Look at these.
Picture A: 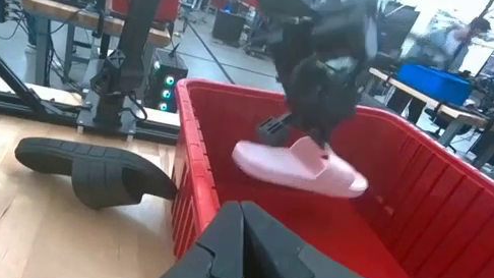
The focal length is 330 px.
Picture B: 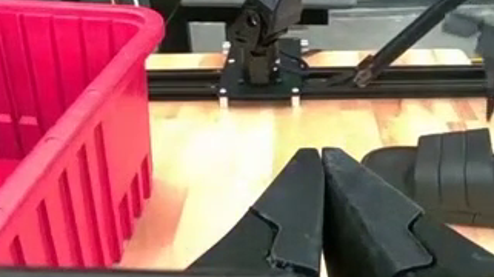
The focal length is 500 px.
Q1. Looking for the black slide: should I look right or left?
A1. right

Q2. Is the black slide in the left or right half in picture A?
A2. left

